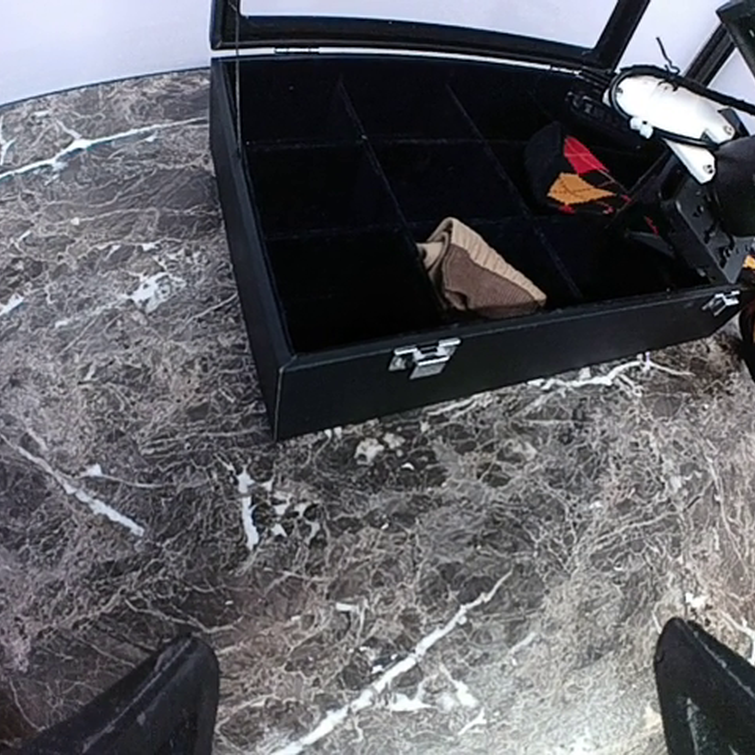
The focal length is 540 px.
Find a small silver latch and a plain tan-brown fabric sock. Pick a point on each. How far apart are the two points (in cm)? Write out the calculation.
Small silver latch: pixel (427, 359), depth ≈ 23.1 cm
Plain tan-brown fabric sock: pixel (478, 271), depth ≈ 29.8 cm
Gap in the image plane ≈ 6.0 cm
Depth gap = 29.8 - 23.1 = 6.7 cm
Distance = √(gap in the image plane² + depth gap²) = √(6.0² + 6.7²) = 9.0 cm
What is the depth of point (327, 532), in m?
0.255
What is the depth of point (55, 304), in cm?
26.4
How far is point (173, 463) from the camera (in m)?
0.247
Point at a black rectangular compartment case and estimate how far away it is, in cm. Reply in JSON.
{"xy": [565, 338], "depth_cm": 28.6}
